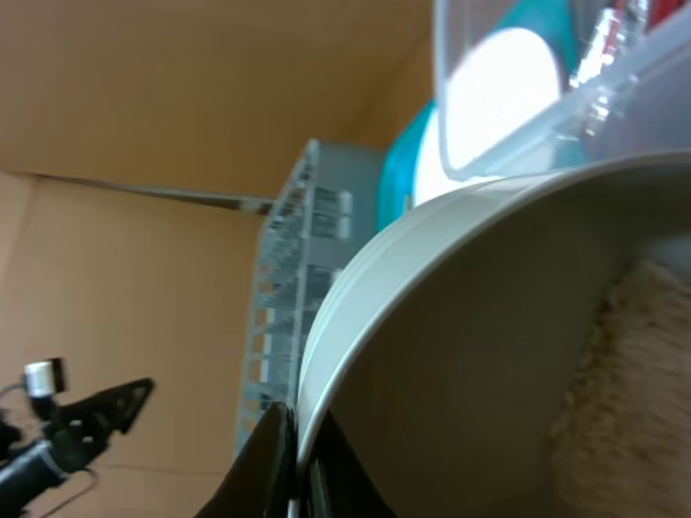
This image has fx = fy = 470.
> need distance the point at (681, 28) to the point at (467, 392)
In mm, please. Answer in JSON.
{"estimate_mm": 114}
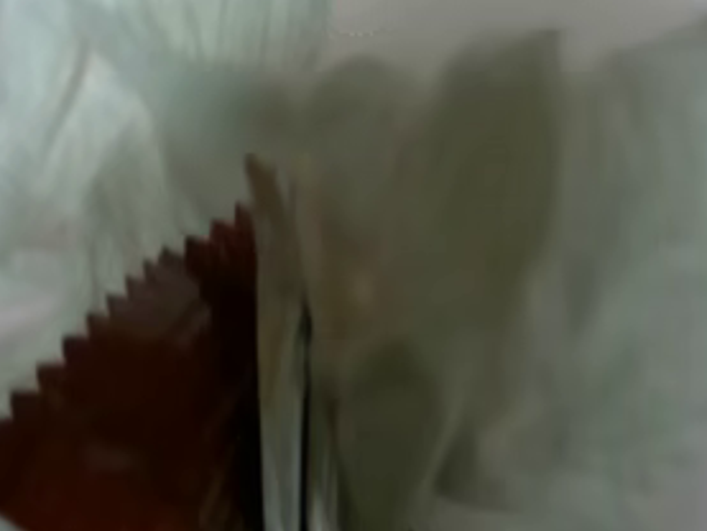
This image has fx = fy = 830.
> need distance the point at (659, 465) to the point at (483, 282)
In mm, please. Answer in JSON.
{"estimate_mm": 28}
